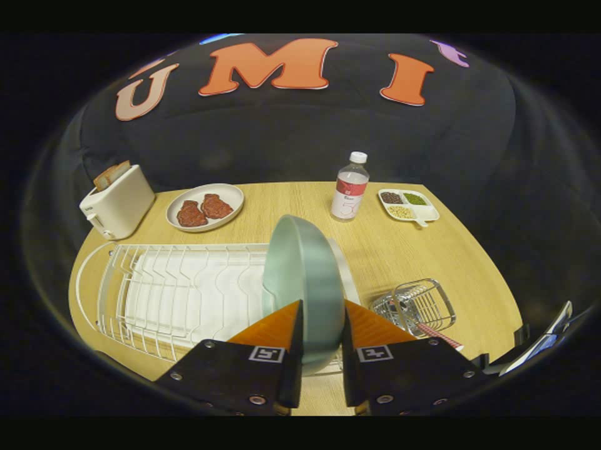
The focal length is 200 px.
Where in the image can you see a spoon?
(438, 335)

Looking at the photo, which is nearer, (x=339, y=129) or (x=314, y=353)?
(x=314, y=353)

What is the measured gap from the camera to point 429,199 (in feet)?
1.86

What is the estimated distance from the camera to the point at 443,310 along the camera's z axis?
0.27m

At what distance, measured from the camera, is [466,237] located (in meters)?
0.43

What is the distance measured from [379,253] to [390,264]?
3.6cm

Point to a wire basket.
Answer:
(417, 305)

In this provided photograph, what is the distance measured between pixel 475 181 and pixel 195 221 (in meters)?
0.96

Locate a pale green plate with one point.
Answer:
(302, 274)

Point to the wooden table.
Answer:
[460, 262]

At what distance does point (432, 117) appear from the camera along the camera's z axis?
428 millimetres

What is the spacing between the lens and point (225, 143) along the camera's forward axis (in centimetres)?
49.7

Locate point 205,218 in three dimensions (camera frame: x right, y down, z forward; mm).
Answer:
(-216, -19, 428)

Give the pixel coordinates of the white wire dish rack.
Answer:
[172,293]

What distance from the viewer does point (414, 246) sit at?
1.313 ft

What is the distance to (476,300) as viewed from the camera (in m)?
0.27

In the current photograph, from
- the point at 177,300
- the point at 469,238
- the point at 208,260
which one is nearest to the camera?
the point at 177,300

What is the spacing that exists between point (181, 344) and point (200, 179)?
1.737ft

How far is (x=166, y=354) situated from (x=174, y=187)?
22.83 inches

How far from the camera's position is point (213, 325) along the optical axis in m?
0.26

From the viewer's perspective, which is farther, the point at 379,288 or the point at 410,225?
the point at 410,225

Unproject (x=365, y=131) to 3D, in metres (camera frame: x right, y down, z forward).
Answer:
(0.172, -0.295, 0.485)

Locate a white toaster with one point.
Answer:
[119,200]
